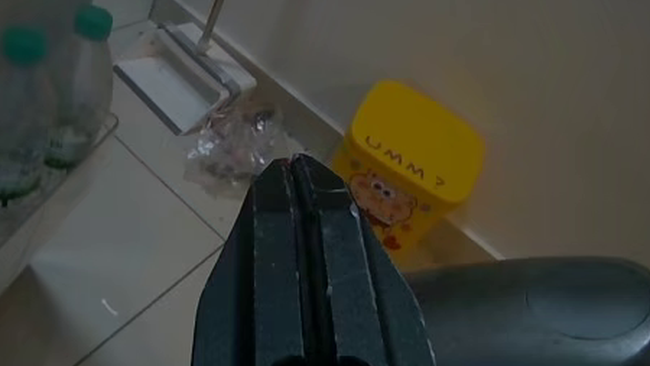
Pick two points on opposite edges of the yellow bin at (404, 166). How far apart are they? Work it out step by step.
Actual span ≈ 19.8 cm
Endpoints: (352, 118), (451, 210)
Span in pixels = √((451 − 352)² + (210 − 118)²) = 135 px
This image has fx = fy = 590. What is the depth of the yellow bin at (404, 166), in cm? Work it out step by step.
Distance = focal length × actual span / span in pixels = 590 × 19.8 / 135 = 86.5 cm
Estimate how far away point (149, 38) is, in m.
1.087
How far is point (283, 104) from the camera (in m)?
1.085
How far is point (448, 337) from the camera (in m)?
0.245
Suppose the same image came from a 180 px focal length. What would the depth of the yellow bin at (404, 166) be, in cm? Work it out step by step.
Distance = focal length × actual span / span in pixels = 180 × 19.8 / 135 = 26.4 cm
